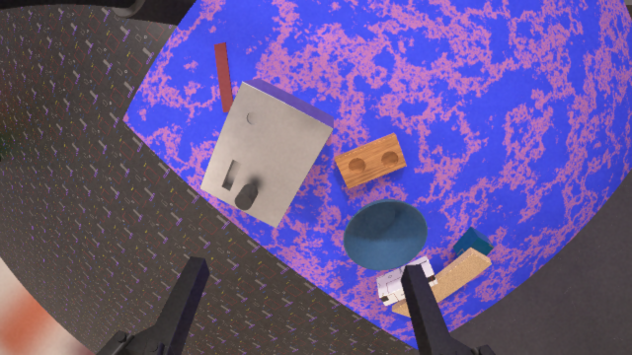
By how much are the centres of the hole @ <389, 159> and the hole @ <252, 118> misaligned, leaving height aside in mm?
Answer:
198
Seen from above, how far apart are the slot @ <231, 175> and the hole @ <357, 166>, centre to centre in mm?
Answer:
172
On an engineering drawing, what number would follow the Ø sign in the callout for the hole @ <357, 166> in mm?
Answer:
26
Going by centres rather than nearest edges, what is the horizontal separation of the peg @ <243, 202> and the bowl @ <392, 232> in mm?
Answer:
208
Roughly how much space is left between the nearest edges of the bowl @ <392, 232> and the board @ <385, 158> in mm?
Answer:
32
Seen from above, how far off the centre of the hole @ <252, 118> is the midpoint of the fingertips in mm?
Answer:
90
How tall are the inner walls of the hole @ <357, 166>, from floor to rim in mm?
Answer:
11
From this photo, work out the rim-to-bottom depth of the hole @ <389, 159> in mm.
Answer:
10
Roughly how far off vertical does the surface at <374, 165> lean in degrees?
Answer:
90
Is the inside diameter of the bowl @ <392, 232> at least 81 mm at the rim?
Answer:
yep
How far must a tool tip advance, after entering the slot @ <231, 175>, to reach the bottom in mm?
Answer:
17
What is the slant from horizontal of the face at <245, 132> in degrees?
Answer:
0
